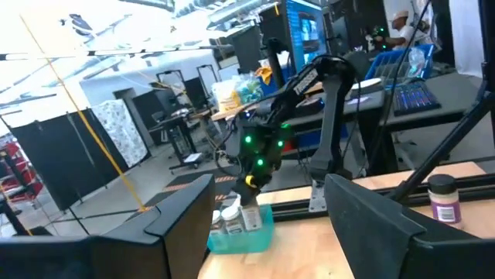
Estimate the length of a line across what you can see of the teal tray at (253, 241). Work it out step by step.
Real size: about 16.8 cm
Edges: (220, 254), (273, 221)
Size in the image = sqrt((273 - 220)^2 + (254 - 221)^2) = 62 px
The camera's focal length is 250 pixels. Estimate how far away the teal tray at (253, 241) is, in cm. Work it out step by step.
Depth = focal length * real size / size in the image = 250 * 16.8 / 62 = 67.7 cm
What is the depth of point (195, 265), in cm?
7.9
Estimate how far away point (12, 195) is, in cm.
224.1
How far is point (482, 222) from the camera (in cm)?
50.1
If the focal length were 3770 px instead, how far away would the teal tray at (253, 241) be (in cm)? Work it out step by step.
Depth = focal length * real size / size in the image = 3770 * 16.8 / 62 = 1021.5 cm
